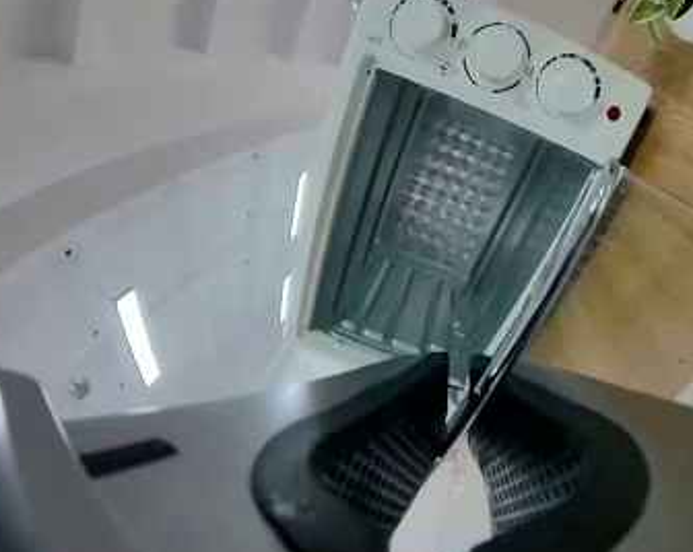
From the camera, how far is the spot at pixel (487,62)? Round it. 7in.
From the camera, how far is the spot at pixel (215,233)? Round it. 172in.
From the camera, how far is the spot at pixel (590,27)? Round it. 11in.
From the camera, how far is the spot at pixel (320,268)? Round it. 14in.
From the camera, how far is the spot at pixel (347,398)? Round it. 3in.
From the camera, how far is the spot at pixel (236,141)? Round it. 73in.
